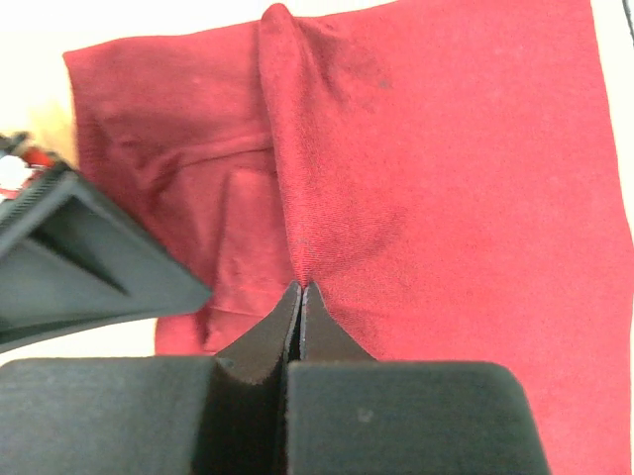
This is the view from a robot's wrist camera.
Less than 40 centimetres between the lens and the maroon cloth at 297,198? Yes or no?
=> Yes.
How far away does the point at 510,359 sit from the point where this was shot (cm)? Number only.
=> 20
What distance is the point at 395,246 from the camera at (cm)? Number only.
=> 19
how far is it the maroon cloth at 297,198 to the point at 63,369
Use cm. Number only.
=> 14
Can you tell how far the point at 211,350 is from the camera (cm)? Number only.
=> 21
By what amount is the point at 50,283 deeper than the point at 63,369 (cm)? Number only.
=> 10
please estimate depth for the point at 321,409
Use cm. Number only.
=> 3
